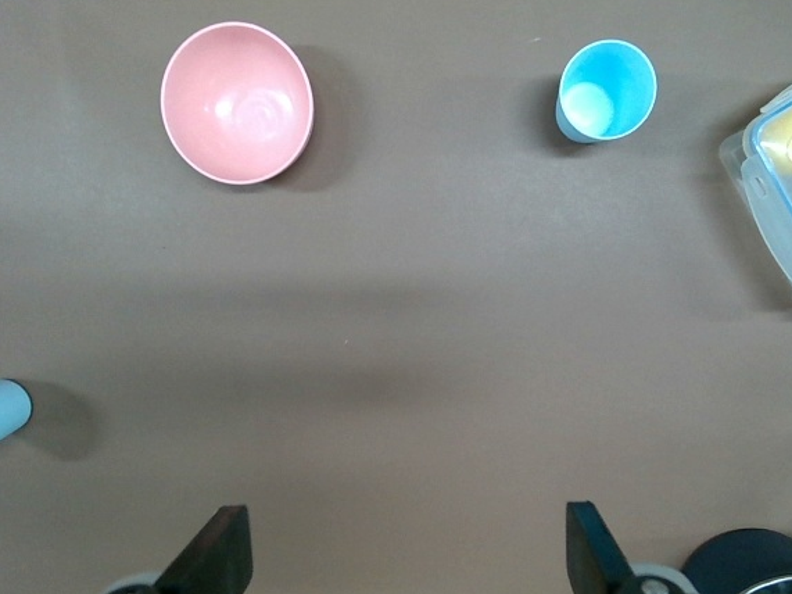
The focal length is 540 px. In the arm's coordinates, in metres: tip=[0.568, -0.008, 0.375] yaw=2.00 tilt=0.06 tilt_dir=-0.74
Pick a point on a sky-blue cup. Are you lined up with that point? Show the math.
Sky-blue cup: pixel (606, 83)
Where the gripper would land: (453, 321)
Gap right in the picture: about 0.141 m
Gap up in the picture: about 0.220 m
Picture right, in the arm's axes = (cos(yaw), sin(yaw)) = (cos(2.00), sin(2.00)) = (-0.416, 0.909)
Picture up, in the arm's axes = (-sin(yaw), cos(yaw)) = (-0.909, -0.416)
Move = gap right * picture right + gap up * picture up = 0.141 * (-0.416, 0.909) + 0.220 * (-0.909, -0.416) = (-0.259, 0.037) m
Goal = tip + move = (0.568, -0.008) + (-0.259, 0.037) = (0.309, 0.029) m
Length of the move = sqrt((-0.259)^2 + 0.037^2) = 0.262 m
Lined up (within 0.02 m)? 0.262 >= 0.02, so no
